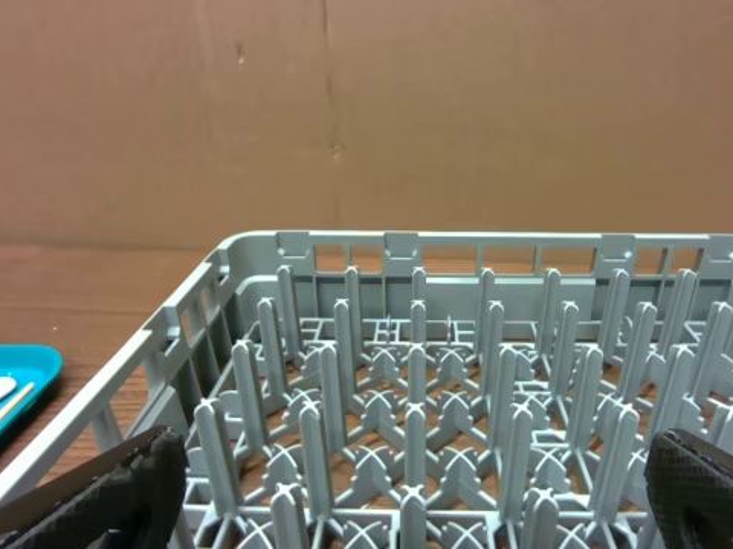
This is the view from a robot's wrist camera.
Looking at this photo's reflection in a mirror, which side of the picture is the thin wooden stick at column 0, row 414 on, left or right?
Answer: right
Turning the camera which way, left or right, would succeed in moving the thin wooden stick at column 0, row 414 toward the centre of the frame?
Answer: left
